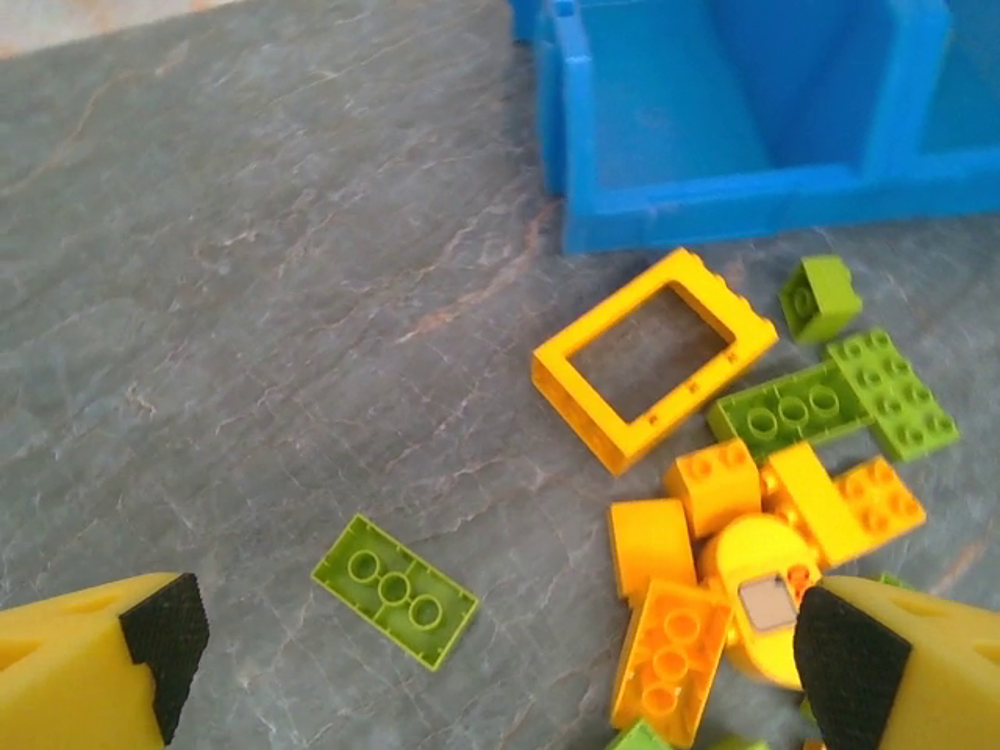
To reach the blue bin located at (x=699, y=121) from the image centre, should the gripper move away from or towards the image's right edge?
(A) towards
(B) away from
(A) towards
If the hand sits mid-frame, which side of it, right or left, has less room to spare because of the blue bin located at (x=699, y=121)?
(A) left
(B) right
(B) right
